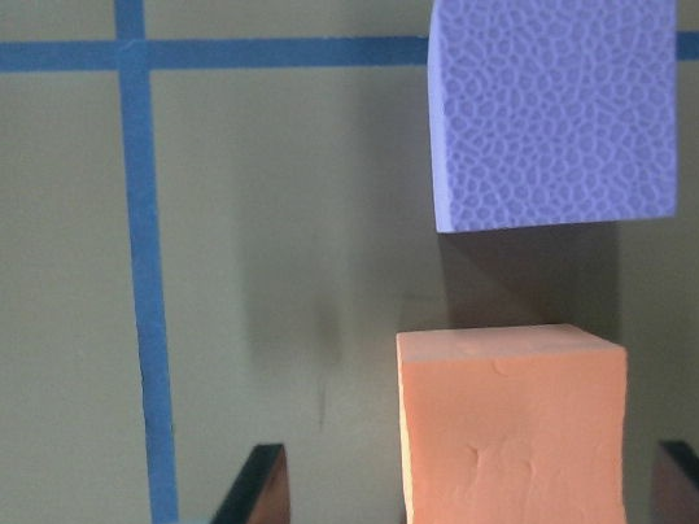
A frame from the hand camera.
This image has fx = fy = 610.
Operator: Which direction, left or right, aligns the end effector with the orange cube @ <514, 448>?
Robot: right
